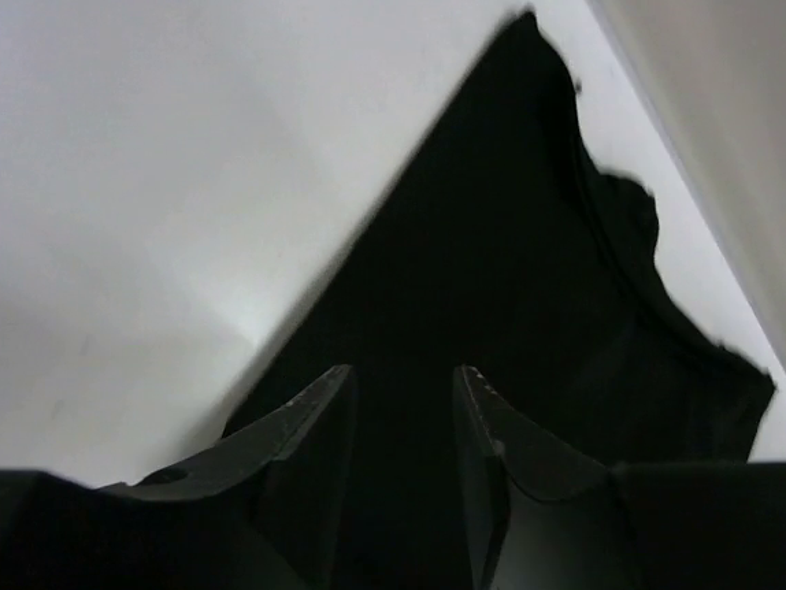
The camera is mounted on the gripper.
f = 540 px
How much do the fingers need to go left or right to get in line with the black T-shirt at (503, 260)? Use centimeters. 5.3 cm to the right, roughly.
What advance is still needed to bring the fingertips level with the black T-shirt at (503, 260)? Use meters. Approx. 0.136 m.
